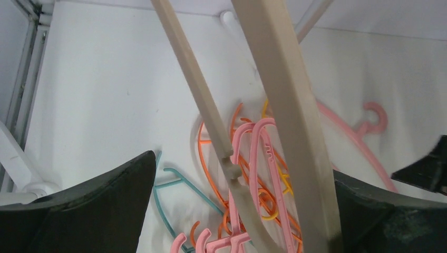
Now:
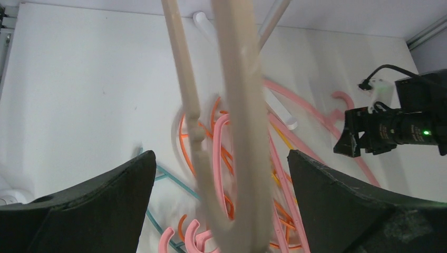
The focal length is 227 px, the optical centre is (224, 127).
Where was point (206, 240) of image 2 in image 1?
[217, 249]
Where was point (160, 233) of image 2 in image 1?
[173, 237]
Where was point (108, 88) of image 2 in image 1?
[132, 89]
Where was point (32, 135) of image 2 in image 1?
[62, 132]
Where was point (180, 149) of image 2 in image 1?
[198, 155]
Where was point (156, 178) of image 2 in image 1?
[173, 183]
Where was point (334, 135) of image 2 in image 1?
[360, 149]
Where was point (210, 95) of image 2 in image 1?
[232, 100]
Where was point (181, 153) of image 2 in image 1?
[199, 159]
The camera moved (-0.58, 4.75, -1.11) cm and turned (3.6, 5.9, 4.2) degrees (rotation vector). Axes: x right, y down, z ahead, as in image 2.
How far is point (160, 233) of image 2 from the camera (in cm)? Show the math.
In image 1: (173, 237)
Lens distortion: small
Corrected for the turn = (173, 237) rotated by (-3.6, -5.9, -4.2) degrees = (155, 263)
Disparity in y = 263 - 233 = 30 px
Pixels from centre = 263 - 127 = 136 px
Depth = (focal length * move down - pixels from centre * move ahead) / disparity = (227 * 4.75 - 136 * (-1.11)) / 30 = (1078.25 - (-150.96)) / 30 = 1229.21 / 30 = 41.0 cm
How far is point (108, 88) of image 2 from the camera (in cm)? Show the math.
In image 1: (132, 89)
Lens distortion: small
Corrected for the turn = (132, 89) rotated by (-3.6, -5.9, -4.2) degrees = (102, 110)
Disparity in y = 110 - 88 = 22 px
Pixels from centre = 110 - 127 = -17 px
Depth = (focal length * move down - pixels from centre * move ahead) / disparity = (227 * 4.75 - (-17) * (-1.11)) / 22 = (1078.25 - 18.87) / 22 = 1059.38 / 22 = 48.2 cm
